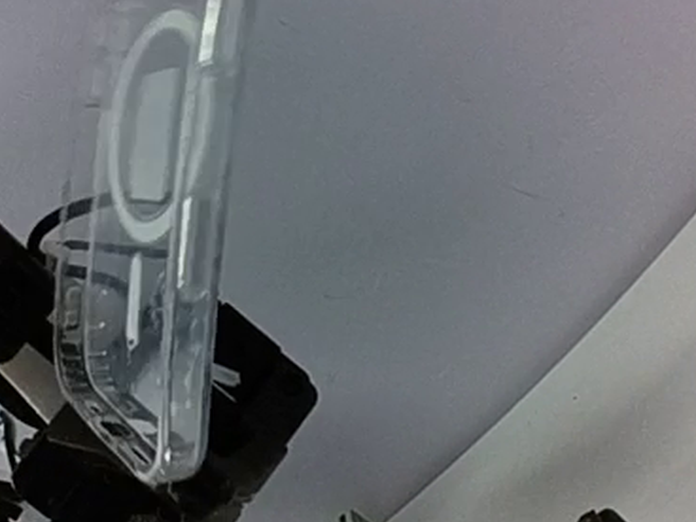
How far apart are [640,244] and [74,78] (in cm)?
60.2

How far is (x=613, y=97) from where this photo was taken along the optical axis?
612 mm

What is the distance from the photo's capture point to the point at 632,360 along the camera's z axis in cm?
57.0

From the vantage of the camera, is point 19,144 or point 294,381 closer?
point 294,381

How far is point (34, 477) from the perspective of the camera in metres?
0.19

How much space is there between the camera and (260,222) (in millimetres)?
613

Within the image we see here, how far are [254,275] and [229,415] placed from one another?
1.384 ft

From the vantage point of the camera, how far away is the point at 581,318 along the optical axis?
66.8 cm

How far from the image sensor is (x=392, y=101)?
59.5 centimetres

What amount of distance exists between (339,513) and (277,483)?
8.2cm

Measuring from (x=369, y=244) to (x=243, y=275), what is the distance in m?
0.13

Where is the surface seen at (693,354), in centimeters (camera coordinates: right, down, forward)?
(29.8, 8.5, 50.7)

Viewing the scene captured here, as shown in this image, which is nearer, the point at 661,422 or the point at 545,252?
the point at 661,422

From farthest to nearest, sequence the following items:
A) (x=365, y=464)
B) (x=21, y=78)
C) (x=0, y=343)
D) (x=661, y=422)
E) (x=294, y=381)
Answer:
(x=365, y=464) > (x=21, y=78) > (x=661, y=422) > (x=294, y=381) > (x=0, y=343)

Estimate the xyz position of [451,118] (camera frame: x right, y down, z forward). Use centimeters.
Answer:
(9.8, -13.6, 60.4)

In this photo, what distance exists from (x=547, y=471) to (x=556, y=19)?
0.43 m

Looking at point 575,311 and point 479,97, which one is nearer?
point 479,97

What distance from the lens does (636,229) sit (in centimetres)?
64.9

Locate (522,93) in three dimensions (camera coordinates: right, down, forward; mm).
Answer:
(170, -162, 604)

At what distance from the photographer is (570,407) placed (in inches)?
23.48

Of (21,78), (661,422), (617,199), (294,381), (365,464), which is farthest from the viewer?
(365,464)

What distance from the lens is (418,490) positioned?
0.71 meters

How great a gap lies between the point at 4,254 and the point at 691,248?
2.036ft
